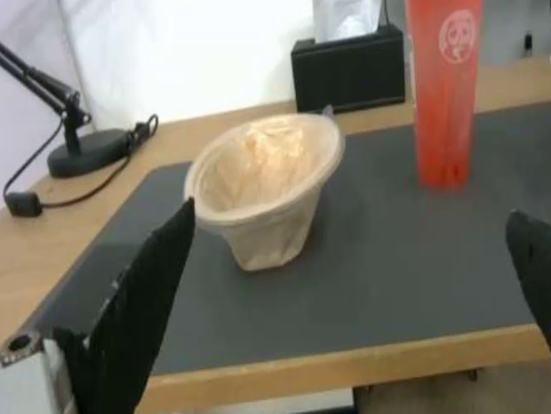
What depth does the camera see the spot at pixel <11, 151> at?
A. 1565 mm
B. 943 mm
Answer: B
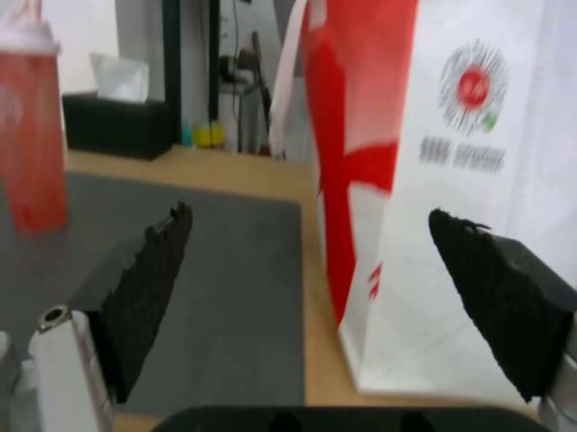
What depth does the camera see the spot at pixel <281, 185> at?
A. 963 mm
B. 654 mm
Answer: B
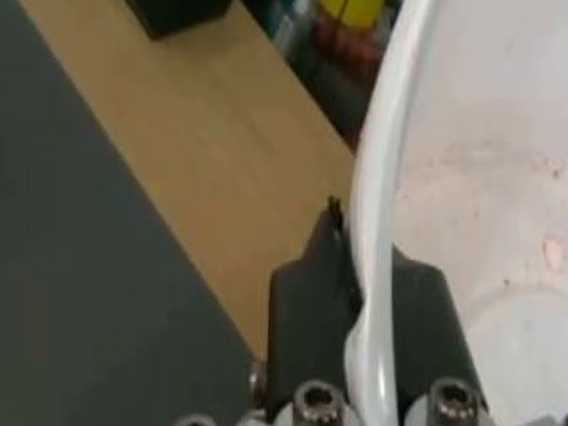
What depth does the camera see the spot at pixel <170, 141> at?
A. 370 mm
B. 618 mm
C. 221 mm
D. 1033 mm
Answer: B
